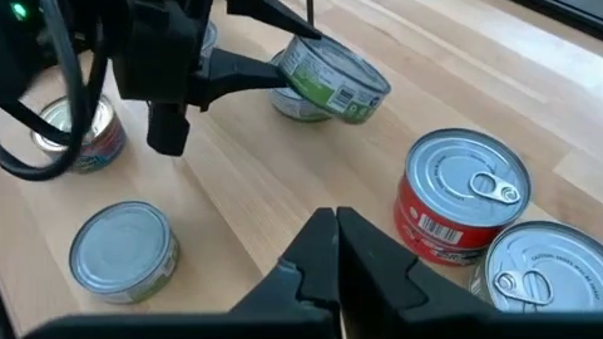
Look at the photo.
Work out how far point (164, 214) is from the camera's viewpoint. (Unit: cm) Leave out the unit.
40.9
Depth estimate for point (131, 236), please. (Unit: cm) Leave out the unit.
35.9
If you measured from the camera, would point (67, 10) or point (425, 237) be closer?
point (67, 10)
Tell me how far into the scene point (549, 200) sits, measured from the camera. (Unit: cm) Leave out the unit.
39.5
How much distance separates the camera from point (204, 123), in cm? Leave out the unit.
47.6
